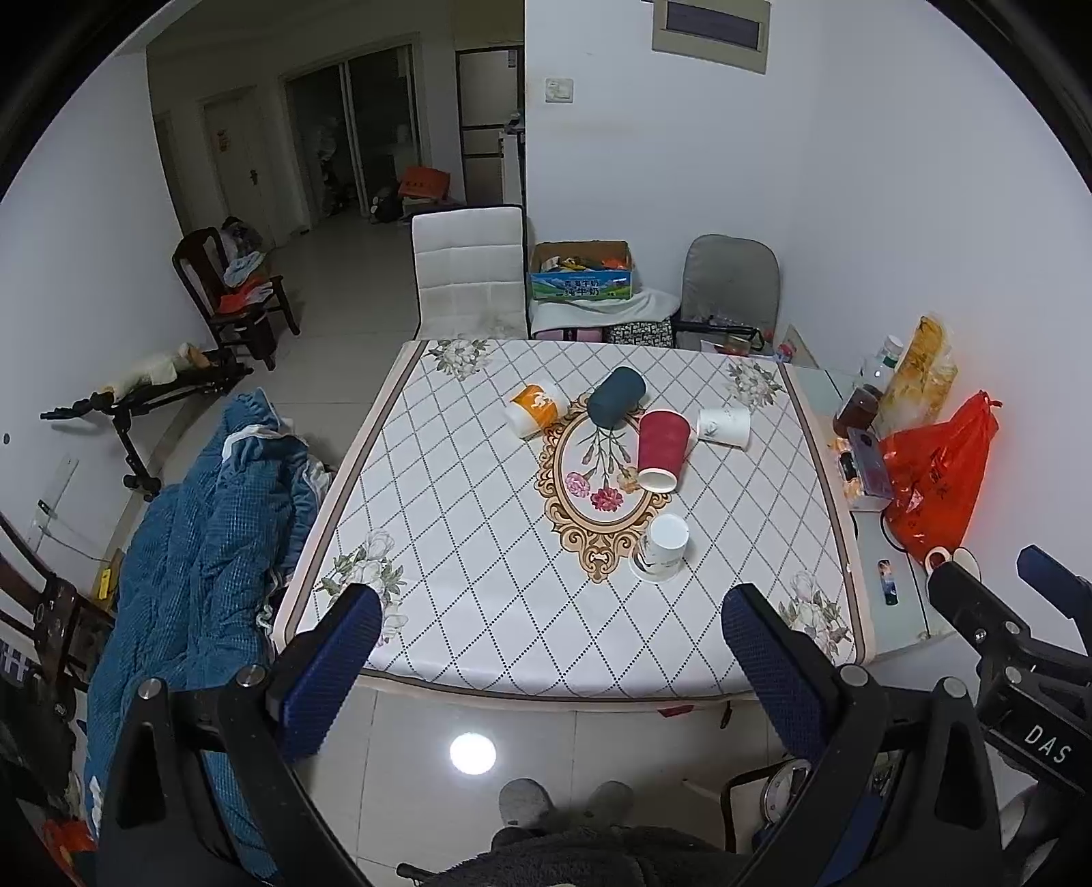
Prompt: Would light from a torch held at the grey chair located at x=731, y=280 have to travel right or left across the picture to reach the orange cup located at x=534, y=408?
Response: Left

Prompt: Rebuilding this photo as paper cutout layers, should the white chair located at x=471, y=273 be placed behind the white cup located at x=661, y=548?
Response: Yes

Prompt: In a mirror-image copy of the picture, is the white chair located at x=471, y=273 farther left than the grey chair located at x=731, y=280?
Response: No

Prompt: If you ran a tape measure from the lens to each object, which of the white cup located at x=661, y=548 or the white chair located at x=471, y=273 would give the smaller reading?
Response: The white cup

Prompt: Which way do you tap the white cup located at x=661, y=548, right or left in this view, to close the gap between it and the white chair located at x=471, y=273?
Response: Left

